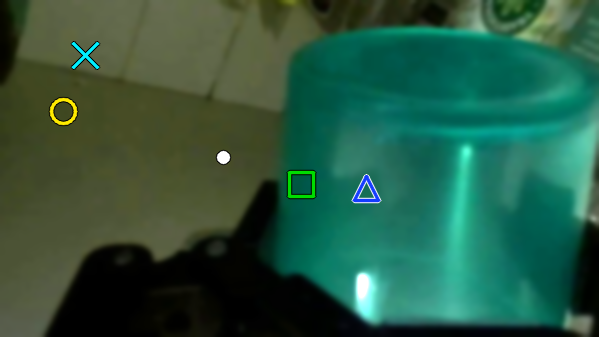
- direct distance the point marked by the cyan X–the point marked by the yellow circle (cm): 6.3
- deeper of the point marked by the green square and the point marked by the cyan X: point marked by the cyan X
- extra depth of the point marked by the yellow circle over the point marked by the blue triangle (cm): 25.0
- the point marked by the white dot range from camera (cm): 42.6
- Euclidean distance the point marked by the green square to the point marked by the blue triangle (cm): 1.8
